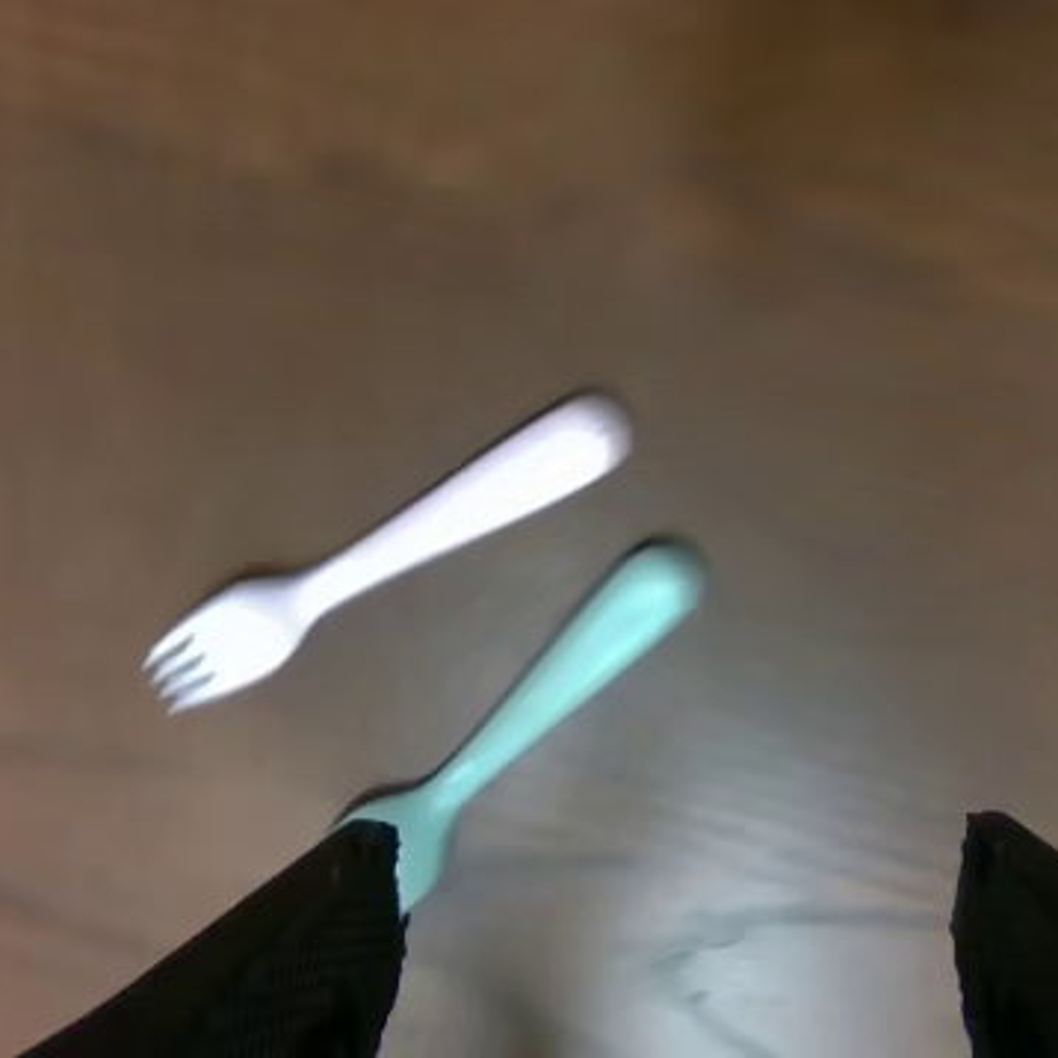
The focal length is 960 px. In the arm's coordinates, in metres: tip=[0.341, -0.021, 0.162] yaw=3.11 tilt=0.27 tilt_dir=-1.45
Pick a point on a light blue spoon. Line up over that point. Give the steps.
Light blue spoon: at (645, 595)
Going straight down, the gripper lands at: (680, 532)
Offset right in the picture ≈ -0.008 m
Offset up in the picture ≈ -0.017 m
Picture right, in the arm's axes = (cos(yaw), sin(yaw)) = (cos(3.11), sin(3.11)) = (-1.000, 0.032)
Picture up, in the arm's axes = (-sin(yaw), cos(yaw)) = (-0.032, -1.000)
Move = offset right · picture right + offset up · picture up = -0.008 · (-1.000, 0.032) + (-0.017) · (-0.032, -1.000) = (0.009, 0.017) m
Goal = tip + move = (0.341, -0.021) + (0.009, 0.017) = (0.350, -0.004) m
Length of the move = √(0.009² + 0.017²) = 0.019 m
Lined up already (within 0.02 m)? 0.019 < 0.02, so yes
